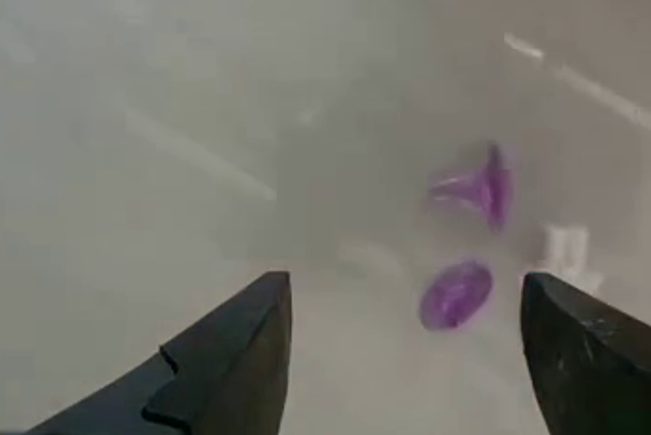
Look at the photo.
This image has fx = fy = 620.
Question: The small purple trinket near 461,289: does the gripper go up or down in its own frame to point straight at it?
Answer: Move down.

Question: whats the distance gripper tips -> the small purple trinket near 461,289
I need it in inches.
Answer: It's 2.9in.

